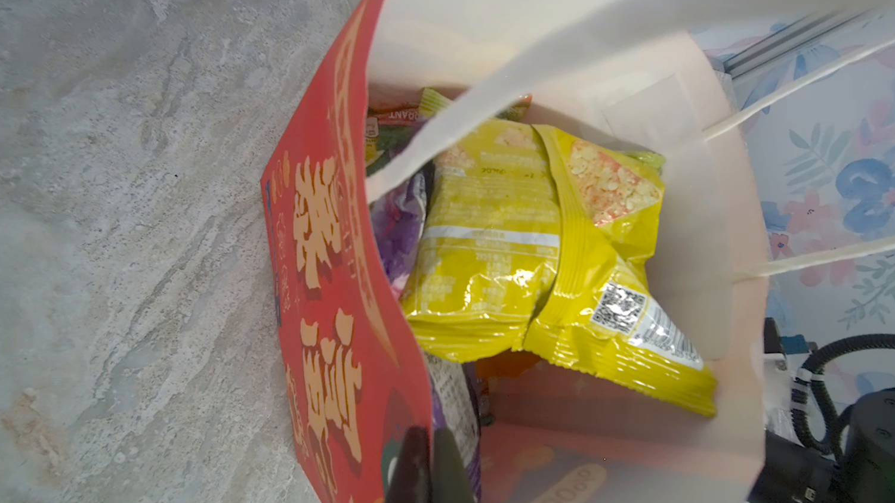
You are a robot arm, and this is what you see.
[INFO] the yellow snack packet at (540, 260) offset above or below gripper aim (wrist camera): up: 4 mm
[INFO] remaining end effector advance to the yellow snack packet at (540, 260): 71 mm
[INFO] the yellow snack packet at (540, 260) side relative to gripper (left/right): right
